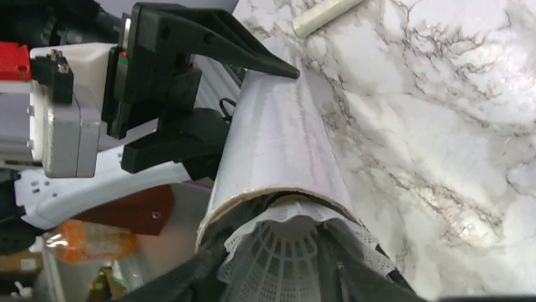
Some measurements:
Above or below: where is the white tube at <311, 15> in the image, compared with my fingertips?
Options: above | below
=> above
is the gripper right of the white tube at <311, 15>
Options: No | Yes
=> No
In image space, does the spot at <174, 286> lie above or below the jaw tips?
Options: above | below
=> below
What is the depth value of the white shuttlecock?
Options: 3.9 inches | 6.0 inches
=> 6.0 inches
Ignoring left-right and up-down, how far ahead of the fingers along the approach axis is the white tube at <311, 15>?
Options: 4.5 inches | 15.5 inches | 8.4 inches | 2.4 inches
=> 15.5 inches
